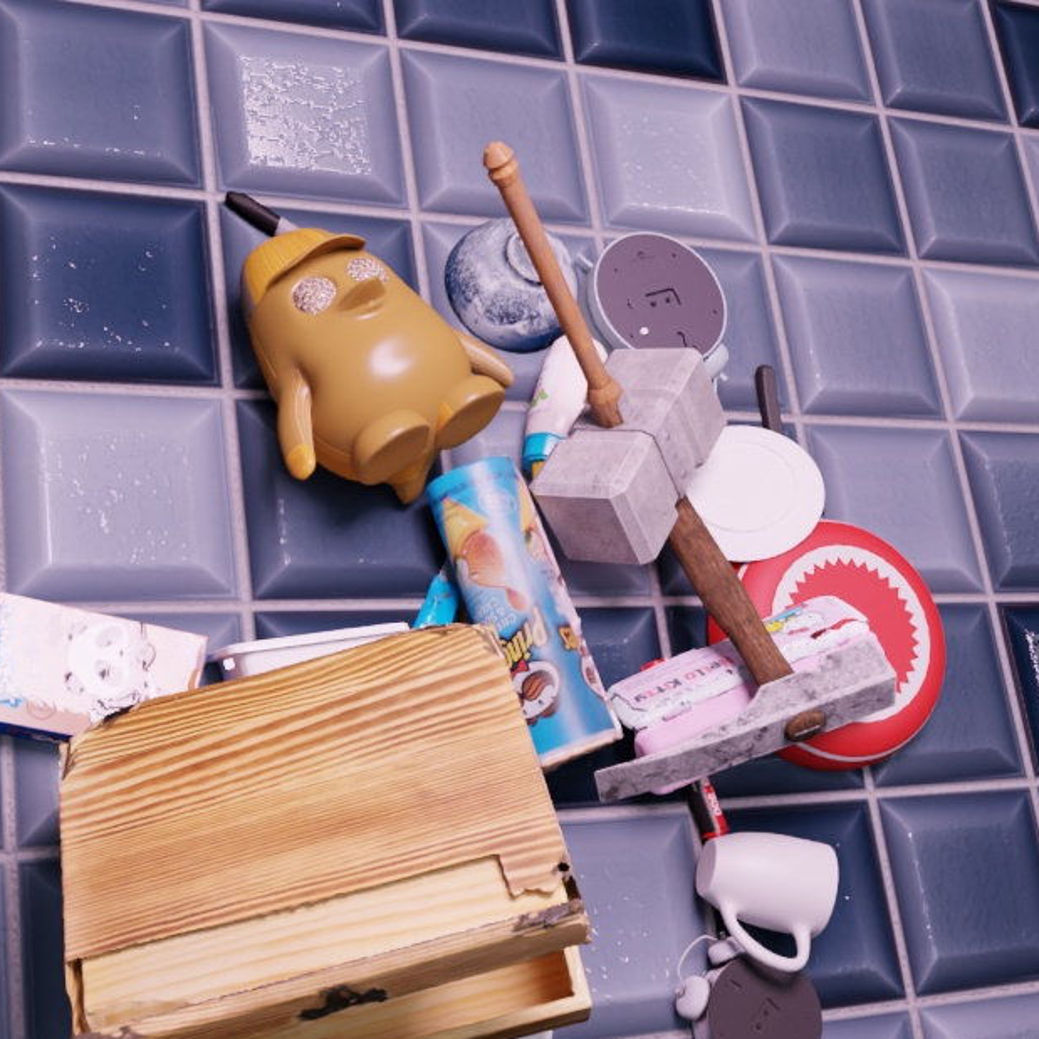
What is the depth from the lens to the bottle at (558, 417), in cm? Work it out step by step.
Edge pixels: (569, 343), (527, 481)
Actual size across the line of sight ≈ 11.4 cm
Apparent size = √((569 − 527)² + (481 − 343)²) = 144 px
Focal length ≈ 1540 px
Distance from the camera = focal length × actual size / apparent size = 1540 × 11.4 / 144 = 121.9 cm
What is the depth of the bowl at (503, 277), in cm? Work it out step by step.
Edge pixels: (473, 228), (530, 352)
Actual size across the line of sight ≈ 11.0 cm
Apparent size = √((530 − 473)² + (352 − 228)²) = 136 px
Distance from the camera = focal length × actual size / apparent size = 1540 × 11.0 / 136 = 124.6 cm
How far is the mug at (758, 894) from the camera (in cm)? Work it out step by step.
Edge pixels: (696, 890), (838, 890)
Actual size across the line of sight ≈ 10.5 cm
Apparent size = 838 − 696 = 142 px
Distance from the camera = focal length × actual size / apparent size = 1540 × 10.5 / 142 = 113.9 cm
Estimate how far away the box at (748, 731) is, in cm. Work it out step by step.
Edge pixels: (595, 776), (891, 667)
Actual size across the line of sight ≈ 23.8 cm
Apparent size = √((891 − 595)² + (776 − 667)²) = 315 px
Distance from the camera = focal length × actual size / apparent size = 1540 × 23.8 / 315 = 116.4 cm
